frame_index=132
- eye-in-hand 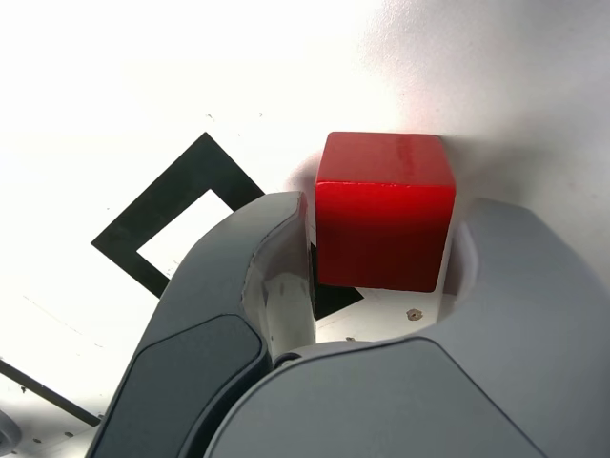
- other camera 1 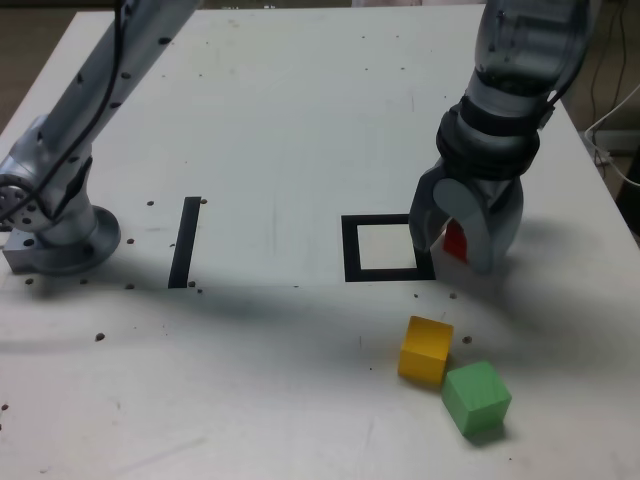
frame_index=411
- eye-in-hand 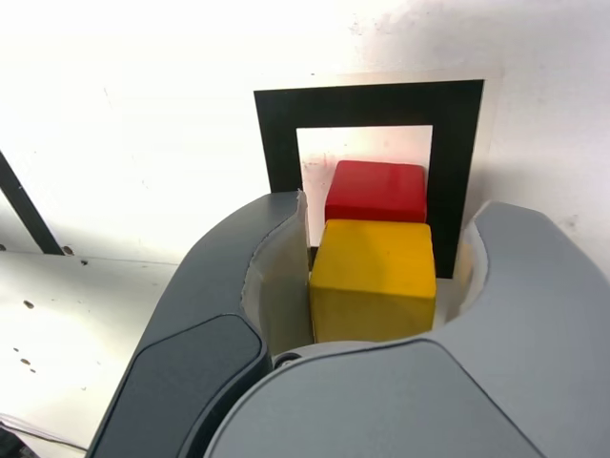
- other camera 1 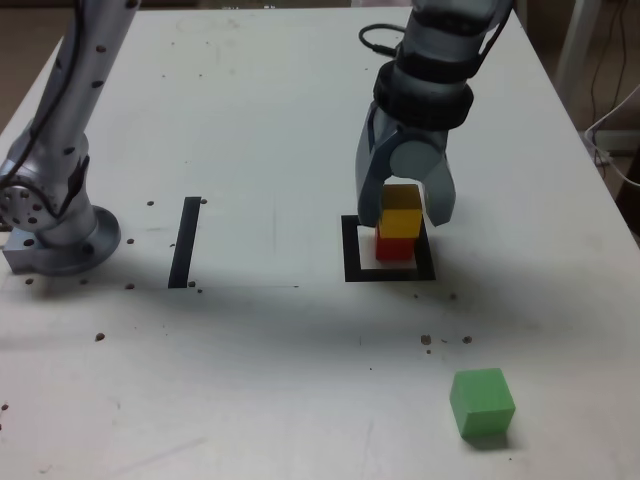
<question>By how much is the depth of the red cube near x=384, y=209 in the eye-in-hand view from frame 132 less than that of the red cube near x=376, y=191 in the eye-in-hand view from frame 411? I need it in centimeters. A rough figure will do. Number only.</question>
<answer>5</answer>
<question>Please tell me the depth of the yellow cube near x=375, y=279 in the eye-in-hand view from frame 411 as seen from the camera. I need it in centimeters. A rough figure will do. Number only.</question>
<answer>12</answer>
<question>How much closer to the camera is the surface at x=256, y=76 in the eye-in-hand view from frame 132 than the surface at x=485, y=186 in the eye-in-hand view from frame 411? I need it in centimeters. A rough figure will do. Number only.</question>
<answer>4</answer>
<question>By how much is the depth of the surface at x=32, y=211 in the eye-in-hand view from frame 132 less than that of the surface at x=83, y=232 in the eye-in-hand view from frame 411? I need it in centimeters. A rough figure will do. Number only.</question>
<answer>7</answer>
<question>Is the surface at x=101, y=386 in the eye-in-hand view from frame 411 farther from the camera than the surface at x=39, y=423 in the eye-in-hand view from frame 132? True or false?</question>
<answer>true</answer>
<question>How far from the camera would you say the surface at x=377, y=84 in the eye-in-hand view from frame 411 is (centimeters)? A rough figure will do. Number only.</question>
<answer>16</answer>
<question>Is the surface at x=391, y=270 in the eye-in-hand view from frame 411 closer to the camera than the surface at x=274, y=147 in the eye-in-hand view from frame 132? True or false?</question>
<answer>true</answer>
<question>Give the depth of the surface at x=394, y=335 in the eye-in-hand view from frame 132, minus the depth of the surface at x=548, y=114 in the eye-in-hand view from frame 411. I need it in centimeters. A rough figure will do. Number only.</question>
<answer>5</answer>
